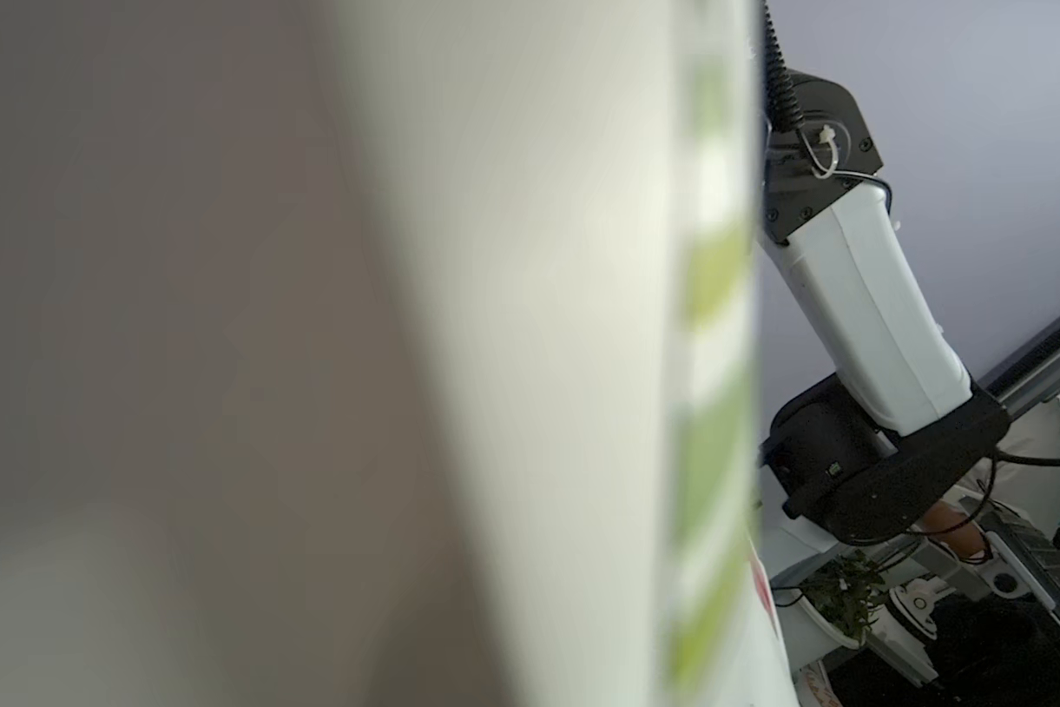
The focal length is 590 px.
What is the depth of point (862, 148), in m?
0.280
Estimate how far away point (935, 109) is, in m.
0.596
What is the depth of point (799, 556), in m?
0.436
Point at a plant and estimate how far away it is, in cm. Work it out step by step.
Pixel: (846, 589)
Edges: (825, 617), (877, 571)
Size in pixels = sqrt((877 - 825)**2 + (617 - 571)**2) = 69 px
Real size ~ 9.2 cm
Depth = focal length * real size / size in pixels = 590 * 9.2 / 69 = 78.7 cm
